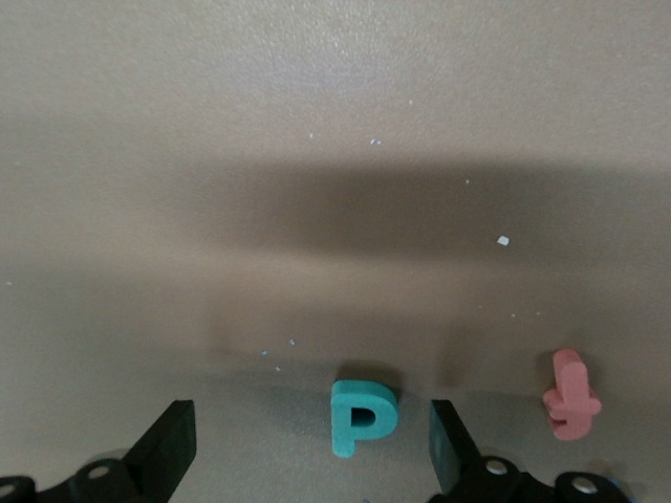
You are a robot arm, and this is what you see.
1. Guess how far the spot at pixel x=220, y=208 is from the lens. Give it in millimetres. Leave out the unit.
140
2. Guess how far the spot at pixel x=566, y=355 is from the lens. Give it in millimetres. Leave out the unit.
145
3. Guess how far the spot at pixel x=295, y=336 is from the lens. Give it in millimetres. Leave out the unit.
154
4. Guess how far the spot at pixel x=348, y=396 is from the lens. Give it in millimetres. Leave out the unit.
152
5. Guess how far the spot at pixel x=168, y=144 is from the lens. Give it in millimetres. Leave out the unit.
134
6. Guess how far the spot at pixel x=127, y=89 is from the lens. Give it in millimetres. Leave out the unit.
130
